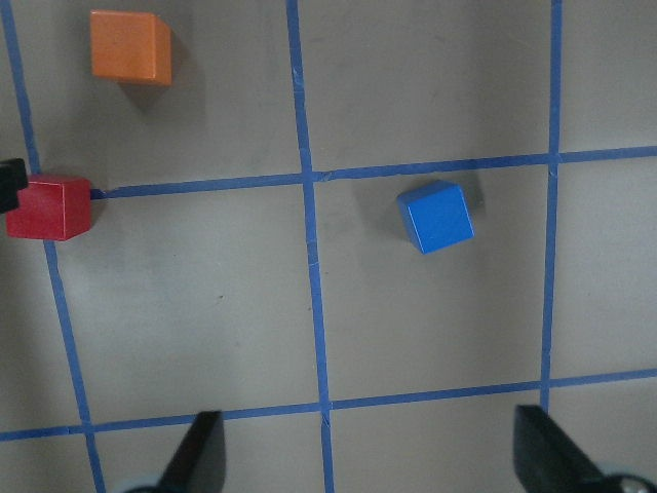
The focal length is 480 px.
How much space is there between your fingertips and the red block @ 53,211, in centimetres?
Roughly 34.7 centimetres.
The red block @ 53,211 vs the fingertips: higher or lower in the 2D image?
The red block @ 53,211 is higher in the 2D image.
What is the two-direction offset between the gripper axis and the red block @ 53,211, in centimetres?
The gripper should go 24.3 centimetres left and 6.4 centimetres up.
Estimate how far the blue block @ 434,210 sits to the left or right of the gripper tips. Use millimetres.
About 76 millimetres right.
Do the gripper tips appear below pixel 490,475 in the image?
No.
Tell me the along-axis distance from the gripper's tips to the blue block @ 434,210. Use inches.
10.3 inches.
